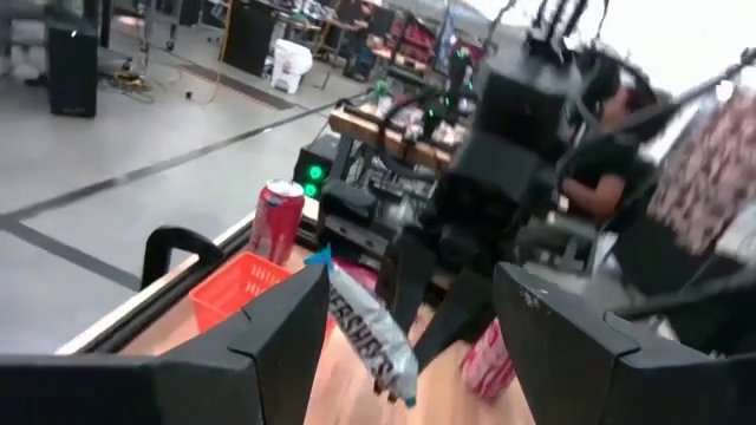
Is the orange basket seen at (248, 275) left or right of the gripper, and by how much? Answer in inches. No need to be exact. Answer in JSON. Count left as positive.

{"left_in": 7}

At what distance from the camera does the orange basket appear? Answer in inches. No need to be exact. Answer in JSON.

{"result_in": 20}

